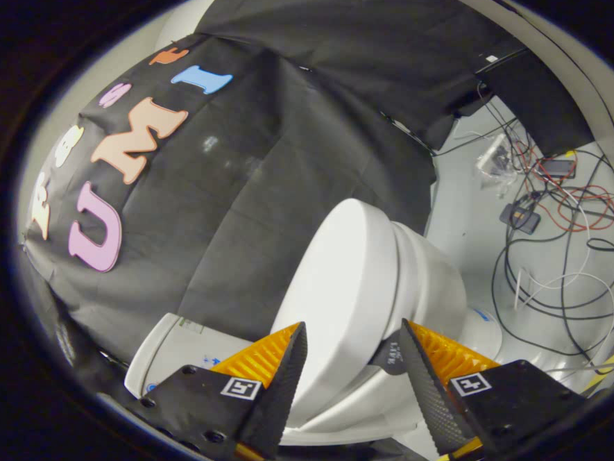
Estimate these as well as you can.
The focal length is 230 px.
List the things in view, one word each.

Letters, cloth, cables, toilet, gripper, floor

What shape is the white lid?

It is a rounded oval.

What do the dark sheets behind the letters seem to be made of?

They seem to be made of black fabric or plastic sheeting.

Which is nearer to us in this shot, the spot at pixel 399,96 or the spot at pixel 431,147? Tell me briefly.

I'd say the spot at pixel 399,96.

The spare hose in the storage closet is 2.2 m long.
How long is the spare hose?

2.2 m

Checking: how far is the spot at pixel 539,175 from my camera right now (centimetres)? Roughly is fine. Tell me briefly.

The camera is 33 cm from the spot at pixel 539,175.

